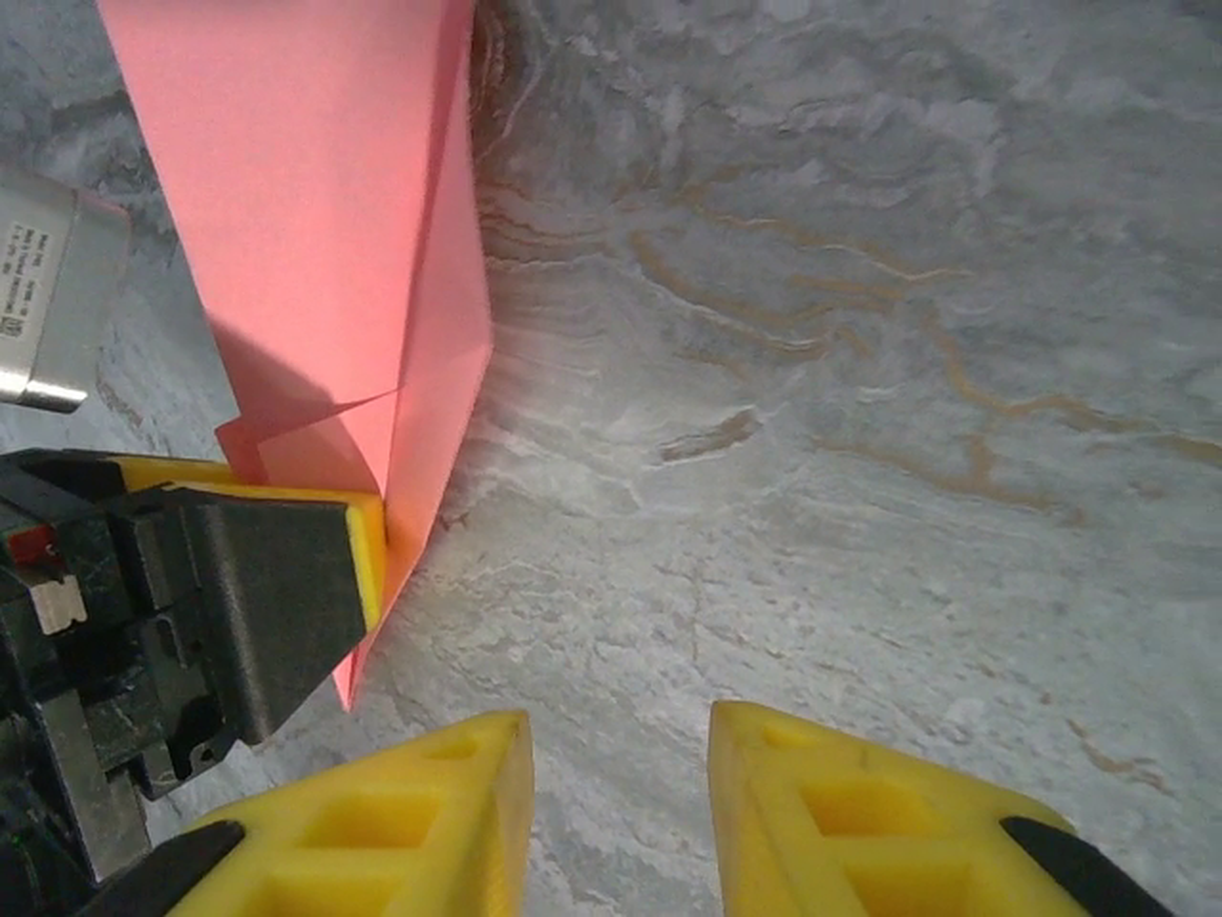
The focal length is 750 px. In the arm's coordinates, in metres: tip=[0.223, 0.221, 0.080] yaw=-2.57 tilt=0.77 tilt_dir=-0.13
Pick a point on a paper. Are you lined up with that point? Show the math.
Paper: pixel (277, 211)
Spot straight below the gripper: (821, 640)
Error right in the picture ≈ -0.109 m
Error up in the picture ≈ 0.097 m
Picture right, in the arm's axes = (cos(yaw), sin(yaw)) = (cos(-2.57), sin(-2.57)) = (-0.841, -0.541)
Picture up, in the arm's axes = (-sin(yaw), cos(yaw)) = (0.541, -0.841)
Move = error right * picture right + error up * picture up = -0.109 * (-0.841, -0.541) + 0.097 * (0.541, -0.841) = (0.144, -0.023) m
Target = tip + move = (0.223, 0.221) + (0.144, -0.023) = (0.367, 0.198) m
Length of the move = sqrt(0.144^2 + (-0.023)^2) = 0.146 m
Lined up (within 0.02 m)? 0.146 >= 0.02, so no
